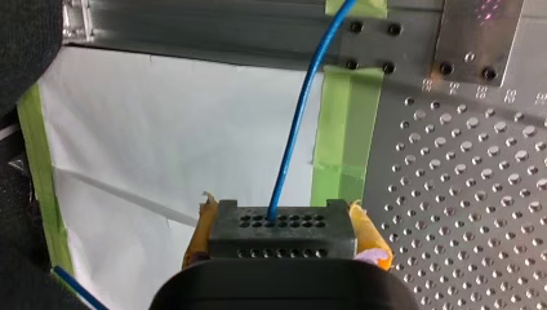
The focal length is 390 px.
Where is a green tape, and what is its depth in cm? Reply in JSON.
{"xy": [352, 87], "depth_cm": 33.3}
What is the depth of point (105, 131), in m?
0.472
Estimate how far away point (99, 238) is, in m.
0.551
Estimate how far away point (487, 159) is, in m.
0.311
